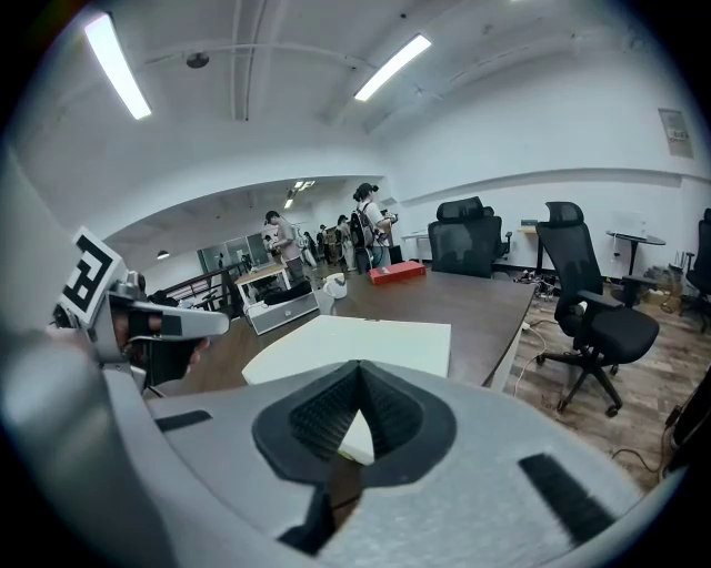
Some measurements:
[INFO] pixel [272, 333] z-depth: 51 cm
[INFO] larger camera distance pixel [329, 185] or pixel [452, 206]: Pixel [329, 185]
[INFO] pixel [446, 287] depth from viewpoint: 57 cm
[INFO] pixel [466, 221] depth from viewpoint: 105 cm
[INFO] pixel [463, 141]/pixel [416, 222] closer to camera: Pixel [463, 141]
